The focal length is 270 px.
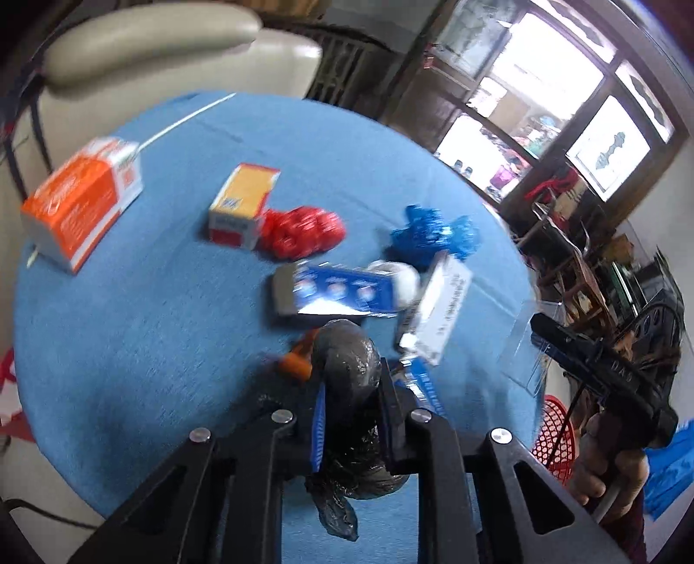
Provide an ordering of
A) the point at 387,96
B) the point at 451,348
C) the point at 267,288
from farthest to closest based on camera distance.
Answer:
the point at 387,96 > the point at 451,348 > the point at 267,288

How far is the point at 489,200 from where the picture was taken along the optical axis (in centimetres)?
241.3

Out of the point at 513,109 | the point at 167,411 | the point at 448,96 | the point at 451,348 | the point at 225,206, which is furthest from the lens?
the point at 513,109

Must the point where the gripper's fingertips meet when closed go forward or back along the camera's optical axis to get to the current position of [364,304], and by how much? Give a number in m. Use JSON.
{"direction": "forward", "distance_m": 0.068}

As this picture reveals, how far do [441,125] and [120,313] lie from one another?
260.1 centimetres

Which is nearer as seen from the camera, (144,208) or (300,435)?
(300,435)

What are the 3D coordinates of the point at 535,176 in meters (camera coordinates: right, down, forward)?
(1.792, -1.156, 1.862)

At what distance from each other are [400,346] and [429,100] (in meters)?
2.12

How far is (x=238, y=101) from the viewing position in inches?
16.95

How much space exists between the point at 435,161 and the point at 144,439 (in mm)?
767

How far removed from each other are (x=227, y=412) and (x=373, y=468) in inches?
4.67

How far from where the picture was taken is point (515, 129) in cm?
186.3

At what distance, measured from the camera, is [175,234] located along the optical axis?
0.22m

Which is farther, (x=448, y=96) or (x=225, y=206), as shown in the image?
(x=448, y=96)

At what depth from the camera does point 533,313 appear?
188mm

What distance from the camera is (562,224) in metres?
1.72

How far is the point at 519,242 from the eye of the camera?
1.85m

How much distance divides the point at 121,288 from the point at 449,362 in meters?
0.33

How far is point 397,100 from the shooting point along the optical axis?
1.41 meters

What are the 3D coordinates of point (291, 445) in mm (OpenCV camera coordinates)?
(-16, 43, 68)

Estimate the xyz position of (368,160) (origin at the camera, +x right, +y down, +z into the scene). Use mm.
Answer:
(40, -256, 446)

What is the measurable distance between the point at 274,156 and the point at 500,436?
0.41 metres

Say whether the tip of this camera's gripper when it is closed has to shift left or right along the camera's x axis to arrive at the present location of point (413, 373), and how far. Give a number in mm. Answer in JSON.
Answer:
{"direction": "right", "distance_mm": 57}

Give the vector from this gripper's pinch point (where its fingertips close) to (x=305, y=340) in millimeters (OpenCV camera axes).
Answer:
(-32, -2, 76)

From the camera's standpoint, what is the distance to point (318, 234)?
0.780 feet

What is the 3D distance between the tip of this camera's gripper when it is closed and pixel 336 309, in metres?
0.06
